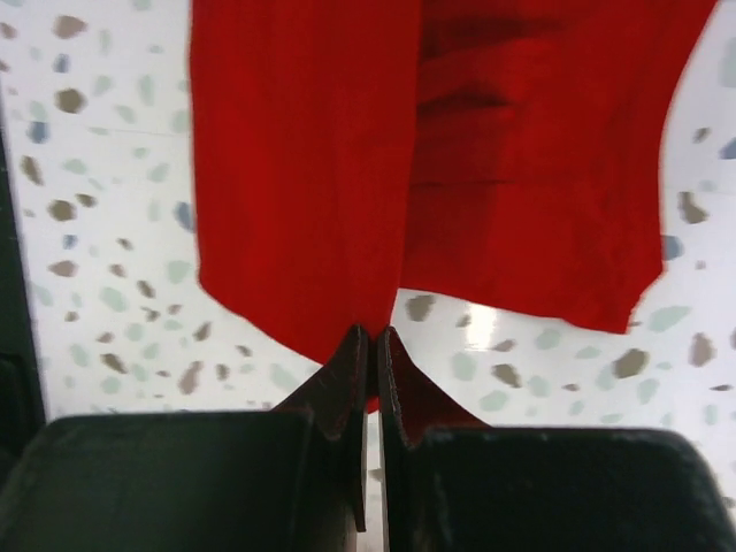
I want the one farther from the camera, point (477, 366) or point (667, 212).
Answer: point (477, 366)
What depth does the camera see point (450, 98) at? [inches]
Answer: 8.9 inches
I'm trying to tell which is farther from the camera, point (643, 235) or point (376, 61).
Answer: point (643, 235)
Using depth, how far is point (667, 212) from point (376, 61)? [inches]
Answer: 6.7 inches
